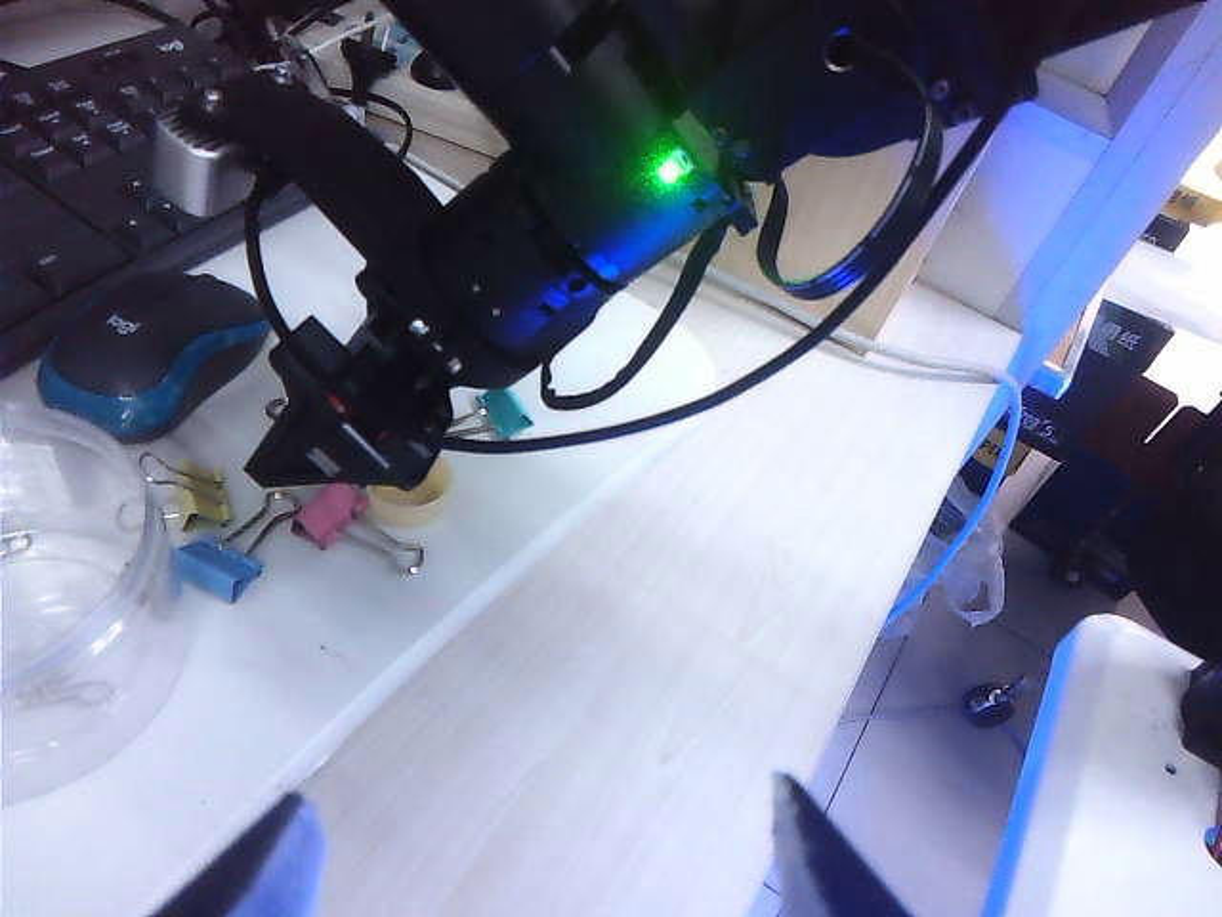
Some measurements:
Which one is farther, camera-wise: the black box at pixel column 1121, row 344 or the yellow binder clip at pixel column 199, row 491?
The black box
